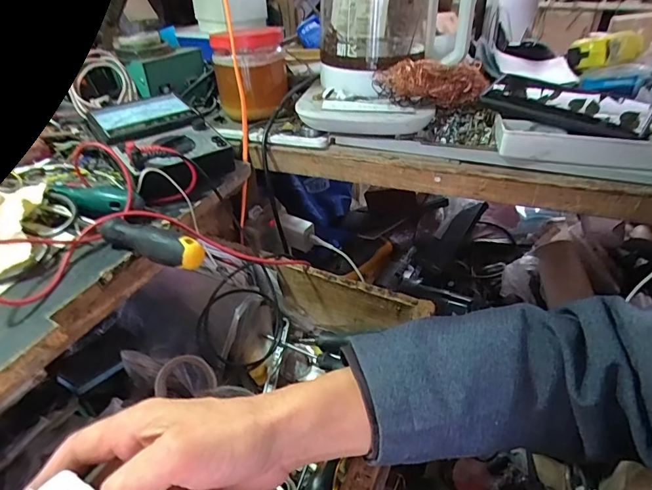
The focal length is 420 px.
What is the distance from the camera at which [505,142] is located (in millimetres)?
422

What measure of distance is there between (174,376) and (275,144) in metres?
0.290

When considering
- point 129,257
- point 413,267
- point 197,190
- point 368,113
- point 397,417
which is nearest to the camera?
point 397,417

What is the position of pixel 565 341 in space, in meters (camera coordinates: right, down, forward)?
(0.171, 0.069, 0.299)

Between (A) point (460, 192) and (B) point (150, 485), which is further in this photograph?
(A) point (460, 192)

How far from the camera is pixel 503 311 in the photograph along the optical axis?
32.6 cm

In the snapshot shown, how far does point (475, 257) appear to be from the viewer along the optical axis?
0.818m

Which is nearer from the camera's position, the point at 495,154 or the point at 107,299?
the point at 107,299

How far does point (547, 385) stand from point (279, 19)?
3.154ft

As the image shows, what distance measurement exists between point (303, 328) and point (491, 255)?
0.476m

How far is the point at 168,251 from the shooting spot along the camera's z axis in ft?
1.109

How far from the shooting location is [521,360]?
29.4cm

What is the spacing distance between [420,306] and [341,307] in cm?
9.4

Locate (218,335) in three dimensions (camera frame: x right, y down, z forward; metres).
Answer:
(-0.117, 0.098, 0.452)

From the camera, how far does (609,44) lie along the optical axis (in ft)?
1.658

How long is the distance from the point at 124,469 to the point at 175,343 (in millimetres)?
244

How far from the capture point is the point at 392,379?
0.275 metres

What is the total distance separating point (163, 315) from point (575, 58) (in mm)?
609

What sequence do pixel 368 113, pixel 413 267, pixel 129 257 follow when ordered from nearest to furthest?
pixel 129 257
pixel 368 113
pixel 413 267

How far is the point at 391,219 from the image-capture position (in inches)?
36.32

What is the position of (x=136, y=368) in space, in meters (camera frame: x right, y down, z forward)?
(-0.192, 0.126, 0.425)

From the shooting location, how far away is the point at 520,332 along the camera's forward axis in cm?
30.3

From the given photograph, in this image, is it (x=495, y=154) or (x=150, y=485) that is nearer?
(x=150, y=485)
